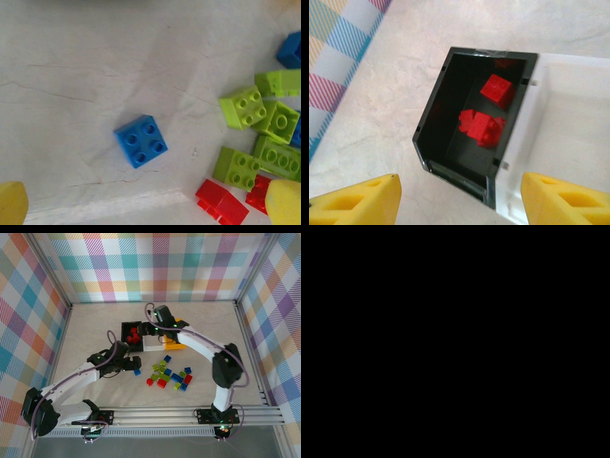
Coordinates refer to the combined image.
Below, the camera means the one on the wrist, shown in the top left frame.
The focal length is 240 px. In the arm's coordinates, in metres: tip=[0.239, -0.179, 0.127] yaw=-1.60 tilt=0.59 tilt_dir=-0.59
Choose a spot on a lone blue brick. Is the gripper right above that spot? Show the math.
Lone blue brick: pixel (140, 140)
Spot straight below the gripper: (100, 150)
Error right in the picture: about 0.028 m
Error up in the picture: about 0.009 m
Picture right, in the arm's axes = (cos(yaw), sin(yaw)) = (cos(-1.60), sin(-1.60)) = (-0.029, -1.000)
Picture up, in the arm's axes = (-sin(yaw), cos(yaw)) = (1.000, -0.029)
Move = error right * picture right + error up * picture up = 0.028 * (-0.029, -1.000) + 0.009 * (1.000, -0.029) = (0.008, -0.028) m
New position = tip + move = (0.239, -0.179) + (0.008, -0.028) = (0.247, -0.207) m
Distance to move = sqrt(0.008^2 + (-0.028)^2) = 0.029 m
Lined up (within 0.02 m)? 0.029 >= 0.02, so no
